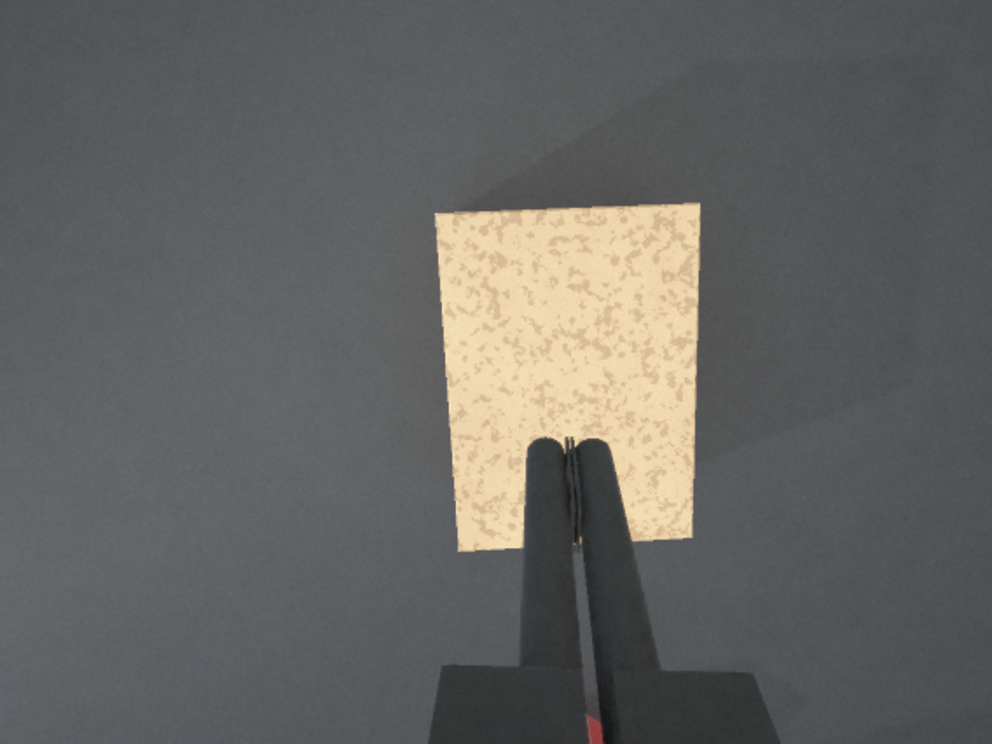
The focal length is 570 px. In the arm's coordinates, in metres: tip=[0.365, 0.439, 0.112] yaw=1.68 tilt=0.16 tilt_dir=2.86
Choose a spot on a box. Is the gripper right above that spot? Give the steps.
Box: pixel (571, 357)
Spot straight below the gripper: (549, 389)
Error right in the image ≈ 0.008 m
Error up in the image ≈ 0.013 m
Image right, in the arm's axes = (cos(yaw), sin(yaw)) = (cos(1.68), sin(1.68)) = (-0.109, 0.994)
Image up, in the arm's axes = (-sin(yaw), cos(yaw)) = (-0.994, -0.109)
Move = error right × image right + error up × image up = 0.008 × (-0.109, 0.994) + 0.013 × (-0.994, -0.109) = (-0.014, 0.007) m
Goal = tip + move = (0.365, 0.439) + (-0.014, 0.007) = (0.351, 0.446) m
Length of the move = √((-0.014)² + 0.007²) = 0.016 m
Lined up (within 0.02 m)? 0.016 < 0.02, so yes
